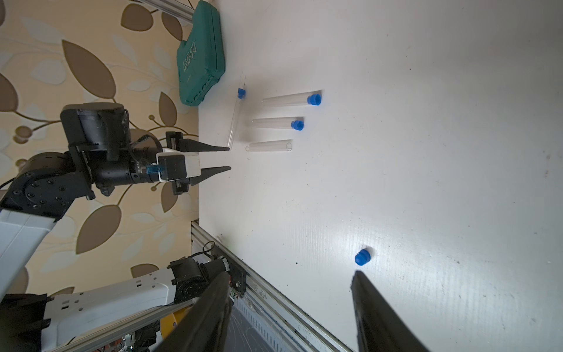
Are the gripper fingertips closer than 41 cm to the tube seen at [276, 145]? Yes or no? Answer: yes
For alignment with the blue stopper seen at [362, 258], what lateral step should the arm take (cm)? Answer: 10.1 cm right
How far to go forward till I'm level with the blue stopper seen at [362, 258] (cm)? Answer: 12.7 cm
